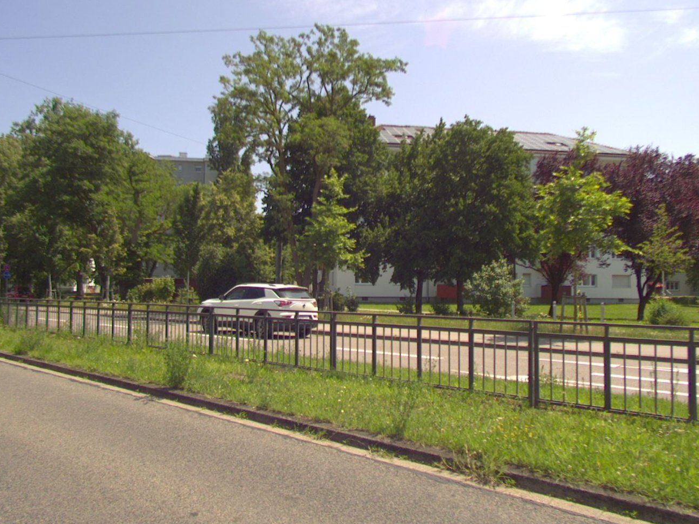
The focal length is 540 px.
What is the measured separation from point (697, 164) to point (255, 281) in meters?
27.5

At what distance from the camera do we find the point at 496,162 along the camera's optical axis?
2696 centimetres

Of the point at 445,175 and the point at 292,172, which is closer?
the point at 445,175

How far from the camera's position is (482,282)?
23.9 metres

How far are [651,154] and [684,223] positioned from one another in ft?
14.2

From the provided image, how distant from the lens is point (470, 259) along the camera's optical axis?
25.5 m

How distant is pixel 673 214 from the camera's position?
98.3ft

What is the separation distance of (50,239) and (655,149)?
41337 millimetres

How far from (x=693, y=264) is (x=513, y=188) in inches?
430

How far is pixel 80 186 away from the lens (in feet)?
134

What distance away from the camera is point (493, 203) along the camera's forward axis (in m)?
27.1

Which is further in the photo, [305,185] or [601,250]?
[305,185]

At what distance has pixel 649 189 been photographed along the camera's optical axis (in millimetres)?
29722

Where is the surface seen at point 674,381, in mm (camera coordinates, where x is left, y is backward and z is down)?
(-5120, -8732, 1839)

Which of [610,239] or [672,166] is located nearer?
[610,239]

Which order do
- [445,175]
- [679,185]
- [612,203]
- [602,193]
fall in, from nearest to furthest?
1. [602,193]
2. [612,203]
3. [445,175]
4. [679,185]

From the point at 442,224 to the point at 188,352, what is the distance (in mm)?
22936

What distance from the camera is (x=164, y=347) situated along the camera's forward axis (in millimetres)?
10249

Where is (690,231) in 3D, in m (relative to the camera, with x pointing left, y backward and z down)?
(-18.86, -30.82, -1.62)

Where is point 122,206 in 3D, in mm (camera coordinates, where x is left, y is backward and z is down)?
(19425, -45073, -4664)

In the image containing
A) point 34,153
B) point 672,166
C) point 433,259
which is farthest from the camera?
point 34,153

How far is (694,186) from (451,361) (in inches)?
1071

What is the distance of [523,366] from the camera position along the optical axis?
10.3 metres
